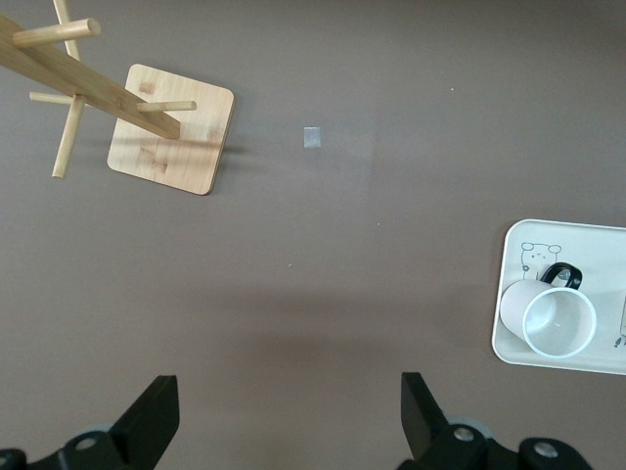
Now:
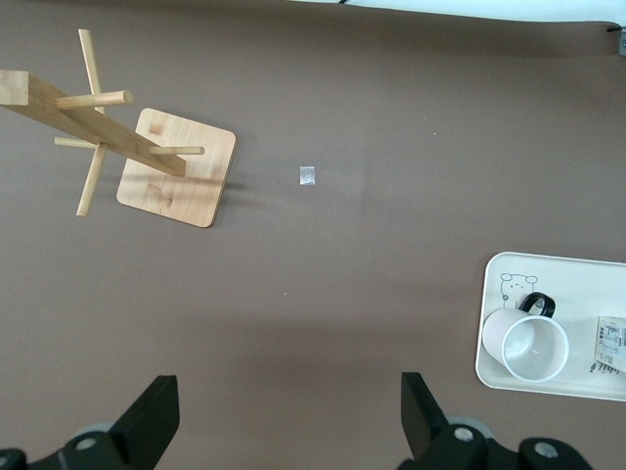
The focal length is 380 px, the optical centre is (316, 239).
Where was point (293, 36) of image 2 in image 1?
out of view
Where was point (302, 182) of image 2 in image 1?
[307, 144]
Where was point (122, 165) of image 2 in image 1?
[112, 127]
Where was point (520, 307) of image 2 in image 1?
[542, 279]
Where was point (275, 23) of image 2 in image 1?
out of view
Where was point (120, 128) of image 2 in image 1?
[99, 78]
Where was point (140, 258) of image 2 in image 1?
[135, 228]
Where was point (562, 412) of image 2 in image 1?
[583, 388]
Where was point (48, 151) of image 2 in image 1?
[31, 113]
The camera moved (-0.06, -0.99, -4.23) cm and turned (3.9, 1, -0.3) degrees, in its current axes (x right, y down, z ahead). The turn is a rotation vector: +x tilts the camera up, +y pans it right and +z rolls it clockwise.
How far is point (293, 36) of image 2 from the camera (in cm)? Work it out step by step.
Same point in image 1: out of view, so can't triangulate
Depth by eye ≈ 61.8 cm
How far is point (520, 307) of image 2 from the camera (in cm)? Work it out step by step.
Same point in image 1: (542, 279)
Lens distortion: small
With the camera's turn undone = (542, 279) rotated by (-3.9, -1, 0.3) degrees = (535, 306)
Parallax in x = 535 - 520 = 15 px
Pixels from centre = 535 - 316 = 219 px
Depth = (focal length × move right - pixels from centre × move ahead) / parallax = (380 × (-0.06) - 219 × (-4.23)) / 15 = (-22.8 - (-926.37)) / 15 = 903.57 / 15 = 60.2 cm
